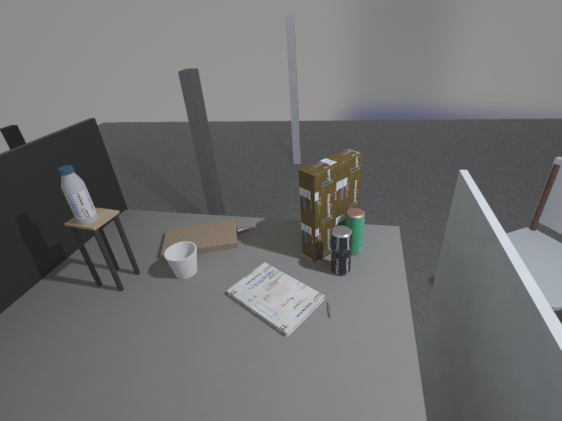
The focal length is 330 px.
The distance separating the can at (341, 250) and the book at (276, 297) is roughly 204 mm.
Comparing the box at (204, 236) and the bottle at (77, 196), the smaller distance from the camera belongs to the bottle.
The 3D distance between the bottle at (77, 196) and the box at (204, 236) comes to 388 mm.
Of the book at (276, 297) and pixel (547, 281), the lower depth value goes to the book at (276, 297).
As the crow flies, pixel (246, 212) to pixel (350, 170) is 2109 mm.
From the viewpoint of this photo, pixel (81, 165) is 1082 mm away.
